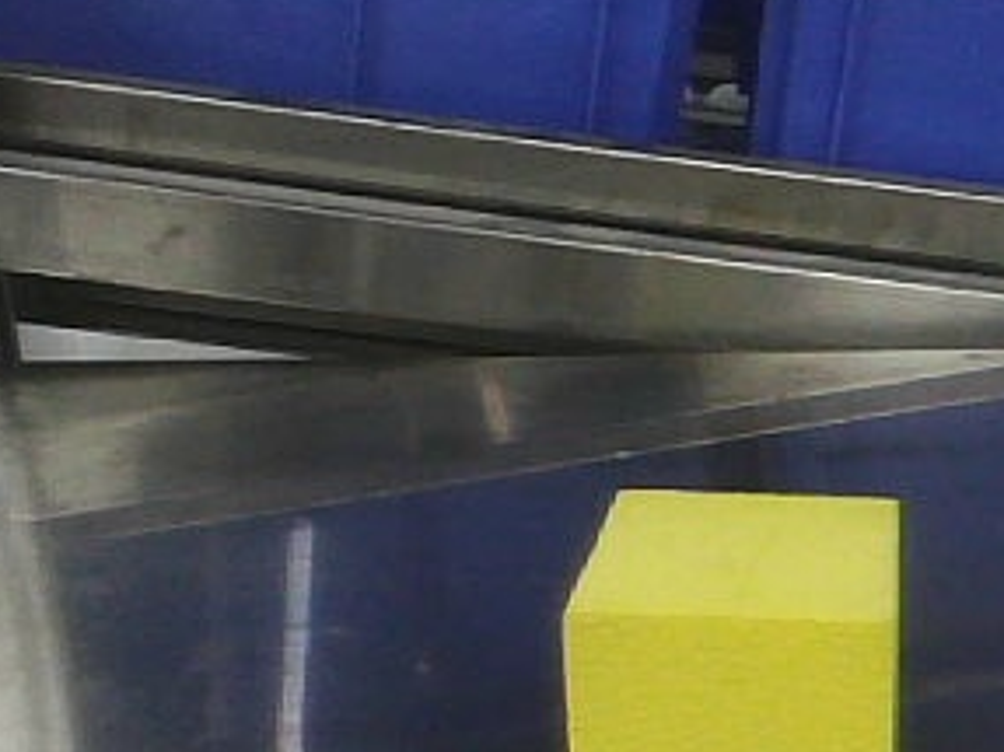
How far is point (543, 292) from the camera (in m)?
0.668
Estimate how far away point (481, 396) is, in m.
0.678
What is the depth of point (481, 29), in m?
0.727
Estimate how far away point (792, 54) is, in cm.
71.2
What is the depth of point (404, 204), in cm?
68.9
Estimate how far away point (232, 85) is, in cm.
72.8
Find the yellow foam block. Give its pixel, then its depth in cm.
(732, 655), 30.7 cm
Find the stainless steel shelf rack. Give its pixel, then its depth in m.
(264, 389), 0.680 m
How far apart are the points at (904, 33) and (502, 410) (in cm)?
22.5
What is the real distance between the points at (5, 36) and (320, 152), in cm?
16.1
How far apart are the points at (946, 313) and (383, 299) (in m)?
0.219
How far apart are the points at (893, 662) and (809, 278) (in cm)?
42.0
